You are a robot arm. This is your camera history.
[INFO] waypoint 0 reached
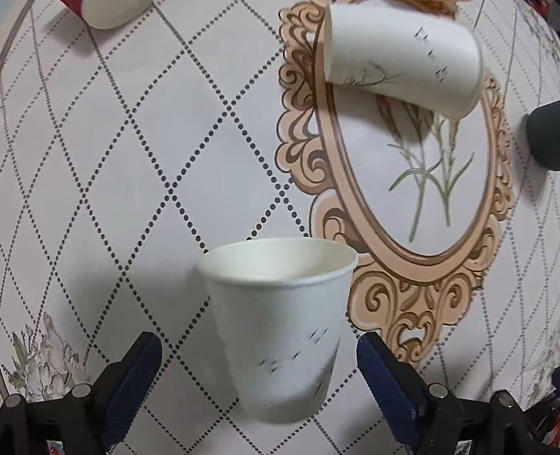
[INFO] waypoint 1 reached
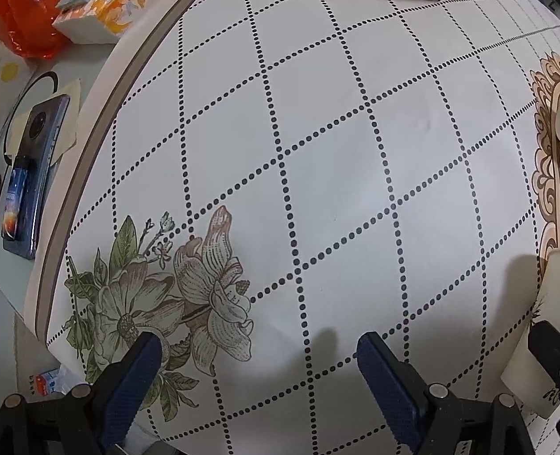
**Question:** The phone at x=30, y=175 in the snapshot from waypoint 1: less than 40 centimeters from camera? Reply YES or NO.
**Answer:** YES.

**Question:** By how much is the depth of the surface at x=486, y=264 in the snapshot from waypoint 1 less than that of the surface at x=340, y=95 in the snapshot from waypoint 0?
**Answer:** 3.5 centimeters.

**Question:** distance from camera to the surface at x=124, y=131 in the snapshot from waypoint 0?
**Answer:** About 15.6 centimeters.

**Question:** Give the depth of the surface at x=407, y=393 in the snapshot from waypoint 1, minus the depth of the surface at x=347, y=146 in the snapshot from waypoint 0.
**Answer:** -10.1 centimeters.

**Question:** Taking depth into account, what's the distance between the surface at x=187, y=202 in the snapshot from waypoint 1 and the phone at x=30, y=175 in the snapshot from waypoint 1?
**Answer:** About 18.1 centimeters.

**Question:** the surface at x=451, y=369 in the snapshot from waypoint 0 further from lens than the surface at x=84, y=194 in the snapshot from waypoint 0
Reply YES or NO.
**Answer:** YES.

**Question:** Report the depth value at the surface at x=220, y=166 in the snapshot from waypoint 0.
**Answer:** About 16.2 centimeters.

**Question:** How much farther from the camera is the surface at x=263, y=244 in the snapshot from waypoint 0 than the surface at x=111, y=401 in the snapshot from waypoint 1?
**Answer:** 10.9 centimeters.

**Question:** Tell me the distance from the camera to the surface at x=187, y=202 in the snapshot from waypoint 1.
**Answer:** About 15.5 centimeters.

